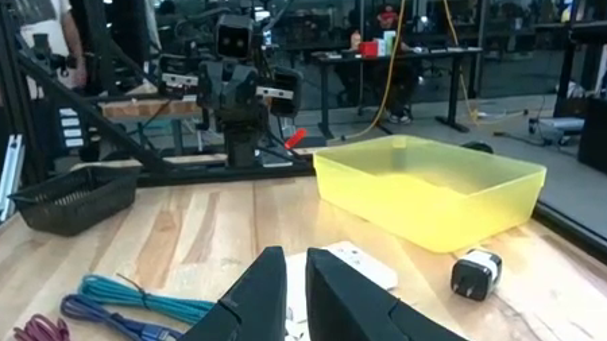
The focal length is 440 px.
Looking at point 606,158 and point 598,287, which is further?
point 606,158

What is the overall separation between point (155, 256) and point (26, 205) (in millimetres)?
200

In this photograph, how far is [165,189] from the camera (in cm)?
72.5

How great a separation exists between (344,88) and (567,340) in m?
4.42

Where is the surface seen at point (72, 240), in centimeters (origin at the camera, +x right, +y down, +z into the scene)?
(-30.1, 9.1, 54.0)

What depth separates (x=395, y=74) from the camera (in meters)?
4.58

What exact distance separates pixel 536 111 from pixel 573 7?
3.404 feet

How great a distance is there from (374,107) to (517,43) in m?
1.48

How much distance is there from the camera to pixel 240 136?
2.450ft

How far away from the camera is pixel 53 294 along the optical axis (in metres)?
0.42

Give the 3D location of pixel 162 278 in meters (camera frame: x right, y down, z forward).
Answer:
(-0.150, 0.115, 0.451)

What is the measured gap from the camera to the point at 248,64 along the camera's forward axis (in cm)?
59.6

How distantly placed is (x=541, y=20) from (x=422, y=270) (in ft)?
15.65

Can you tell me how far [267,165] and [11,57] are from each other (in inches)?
17.29

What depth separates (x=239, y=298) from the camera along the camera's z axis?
7.6 cm

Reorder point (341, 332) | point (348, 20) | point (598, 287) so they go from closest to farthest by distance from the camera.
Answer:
point (341, 332) → point (598, 287) → point (348, 20)

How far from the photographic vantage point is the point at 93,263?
484mm

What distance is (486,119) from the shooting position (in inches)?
185.52

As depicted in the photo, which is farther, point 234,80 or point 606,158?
point 606,158

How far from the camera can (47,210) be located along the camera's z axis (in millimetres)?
531

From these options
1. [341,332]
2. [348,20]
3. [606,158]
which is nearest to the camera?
[341,332]

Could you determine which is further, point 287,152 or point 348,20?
point 348,20

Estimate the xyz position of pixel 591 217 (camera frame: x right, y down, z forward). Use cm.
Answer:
(158.8, 26.6, 257.2)
